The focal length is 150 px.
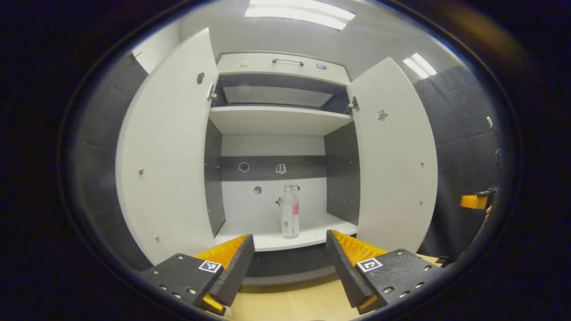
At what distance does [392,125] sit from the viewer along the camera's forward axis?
28.9 centimetres

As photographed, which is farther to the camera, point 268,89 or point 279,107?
point 268,89

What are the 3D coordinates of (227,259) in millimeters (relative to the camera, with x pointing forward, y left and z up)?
(89, 50, -95)

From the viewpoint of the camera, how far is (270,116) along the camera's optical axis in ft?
1.50

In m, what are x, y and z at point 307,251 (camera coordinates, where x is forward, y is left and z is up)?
(0.459, -0.086, -0.395)

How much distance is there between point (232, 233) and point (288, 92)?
2.275 feet

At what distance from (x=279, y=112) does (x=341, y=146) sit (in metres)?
0.31

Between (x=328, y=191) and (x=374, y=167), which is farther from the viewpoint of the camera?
(x=328, y=191)

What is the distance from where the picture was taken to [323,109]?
0.70 meters

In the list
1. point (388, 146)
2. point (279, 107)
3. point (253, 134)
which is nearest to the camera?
point (388, 146)

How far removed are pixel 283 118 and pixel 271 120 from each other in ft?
0.15

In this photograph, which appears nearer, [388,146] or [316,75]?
[388,146]

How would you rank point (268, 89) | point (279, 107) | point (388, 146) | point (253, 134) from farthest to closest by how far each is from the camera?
point (253, 134)
point (268, 89)
point (279, 107)
point (388, 146)

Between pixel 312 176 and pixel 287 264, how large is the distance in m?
0.49

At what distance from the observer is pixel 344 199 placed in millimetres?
544

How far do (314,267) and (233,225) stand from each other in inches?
16.28

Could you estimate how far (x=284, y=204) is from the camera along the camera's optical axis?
41.9cm

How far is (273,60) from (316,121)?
1.088 feet

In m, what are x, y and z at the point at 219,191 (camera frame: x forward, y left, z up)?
(0.532, 0.272, -0.135)

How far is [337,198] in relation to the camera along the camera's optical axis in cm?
60.1

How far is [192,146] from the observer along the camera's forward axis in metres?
0.27

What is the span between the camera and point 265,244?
379mm

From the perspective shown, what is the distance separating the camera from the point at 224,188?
1.971 ft
